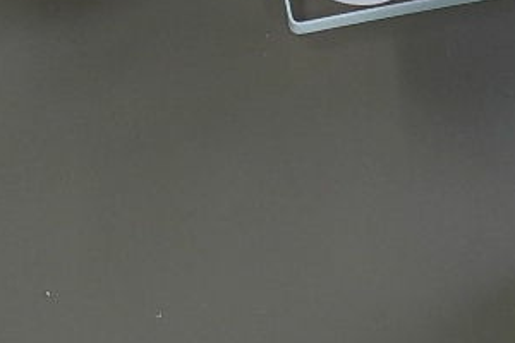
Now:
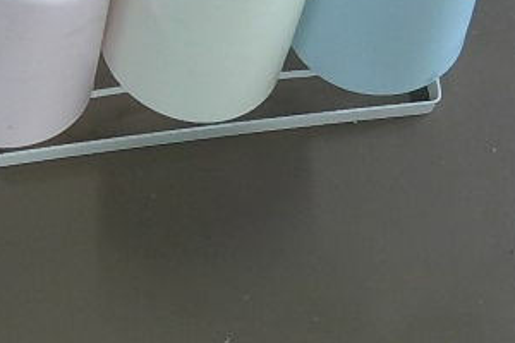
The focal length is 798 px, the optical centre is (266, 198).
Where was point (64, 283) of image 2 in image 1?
[373, 138]
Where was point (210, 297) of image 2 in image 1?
[507, 146]
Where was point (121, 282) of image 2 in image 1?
[424, 135]
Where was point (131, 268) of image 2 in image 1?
[432, 122]
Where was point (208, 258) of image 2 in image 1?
[503, 110]
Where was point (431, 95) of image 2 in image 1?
out of view
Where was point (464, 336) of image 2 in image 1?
out of view
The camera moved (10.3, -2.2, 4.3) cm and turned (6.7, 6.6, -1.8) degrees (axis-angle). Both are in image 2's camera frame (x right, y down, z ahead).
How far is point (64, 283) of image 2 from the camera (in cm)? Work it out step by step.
In image 1: (373, 138)
Lens distortion: small
Corrected for the turn = (373, 138) rotated by (-6.7, -6.6, 1.8) degrees = (281, 234)
Shift in x = 281 − 64 = 217 px
Pixels from centre = 281 − 266 = 15 px
Depth = (focal length × move right − pixels from centre × move ahead) / shift = (798 × 10.3 − 15 × 4.3) / 217 = (8219.4 − 64.5) / 217 = 8154.9 / 217 = 37.6 cm
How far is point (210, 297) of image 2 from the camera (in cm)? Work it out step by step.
In image 1: (507, 146)
Lens distortion: small
Corrected for the turn = (507, 146) rotated by (-6.7, -6.6, 1.8) degrees = (410, 246)
Shift in x = 410 − 210 = 200 px
Pixels from centre = 410 − 266 = 144 px
Depth = (focal length × move right − pixels from centre × move ahead) / shift = (798 × 10.3 − 144 × 4.3) / 200 = (8219.4 − 619.2) / 200 = 7600.2 / 200 = 38.0 cm
